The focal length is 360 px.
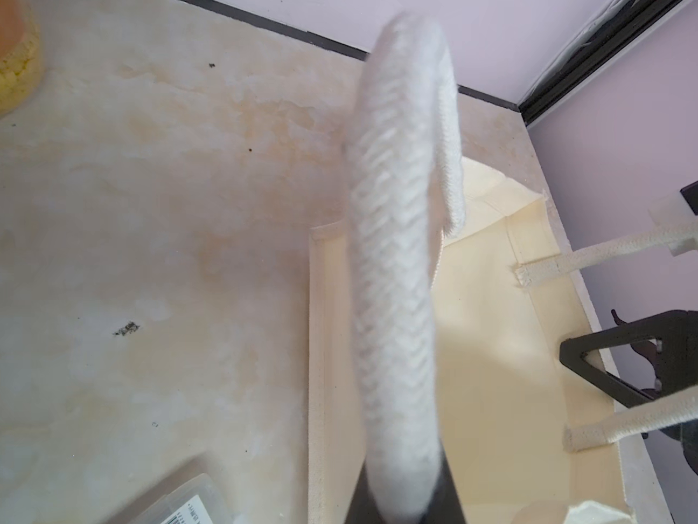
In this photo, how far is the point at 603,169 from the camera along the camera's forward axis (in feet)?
1.830

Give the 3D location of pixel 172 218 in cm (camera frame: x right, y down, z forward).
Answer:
(-12.9, -3.1, 28.9)

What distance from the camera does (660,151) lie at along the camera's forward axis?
1.599ft

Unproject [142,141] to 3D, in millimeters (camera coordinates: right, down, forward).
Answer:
(-155, -87, 298)

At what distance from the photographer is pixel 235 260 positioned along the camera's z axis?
299 mm

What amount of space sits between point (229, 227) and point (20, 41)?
15.8 cm

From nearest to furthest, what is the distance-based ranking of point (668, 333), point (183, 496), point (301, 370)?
point (668, 333)
point (183, 496)
point (301, 370)

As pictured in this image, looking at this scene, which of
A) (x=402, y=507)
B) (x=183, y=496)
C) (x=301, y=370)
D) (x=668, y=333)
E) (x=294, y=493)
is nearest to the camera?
(x=402, y=507)

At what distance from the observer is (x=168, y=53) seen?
333 mm

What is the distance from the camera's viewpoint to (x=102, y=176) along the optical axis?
279 millimetres

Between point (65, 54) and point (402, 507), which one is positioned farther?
point (65, 54)

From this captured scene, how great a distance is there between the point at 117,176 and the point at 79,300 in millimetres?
86

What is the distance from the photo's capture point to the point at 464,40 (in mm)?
499

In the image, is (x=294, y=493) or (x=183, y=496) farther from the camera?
(x=294, y=493)

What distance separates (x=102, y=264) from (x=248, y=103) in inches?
7.16

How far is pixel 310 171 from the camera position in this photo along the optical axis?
0.359 m

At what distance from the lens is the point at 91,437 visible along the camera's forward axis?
231mm

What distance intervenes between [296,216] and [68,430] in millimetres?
199

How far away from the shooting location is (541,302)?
0.832 feet

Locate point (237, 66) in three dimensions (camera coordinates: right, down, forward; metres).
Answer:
(-0.104, -0.178, 0.362)

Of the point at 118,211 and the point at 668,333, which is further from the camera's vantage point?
the point at 118,211

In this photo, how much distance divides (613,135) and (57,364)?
72.3cm

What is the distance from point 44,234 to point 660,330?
0.382 metres
